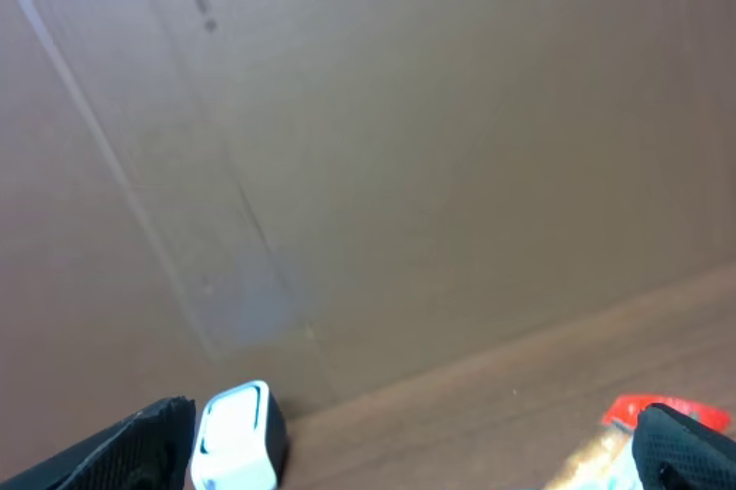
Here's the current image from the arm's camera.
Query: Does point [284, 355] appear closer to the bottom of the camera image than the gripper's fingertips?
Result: No.
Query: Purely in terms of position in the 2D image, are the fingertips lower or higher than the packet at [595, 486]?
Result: In the 2D image, the fingertips appear higher than the packet at [595, 486].
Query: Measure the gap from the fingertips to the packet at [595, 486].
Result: The packet at [595, 486] is 26.1 centimetres away.
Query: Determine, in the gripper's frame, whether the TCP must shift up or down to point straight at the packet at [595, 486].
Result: You'd move down.
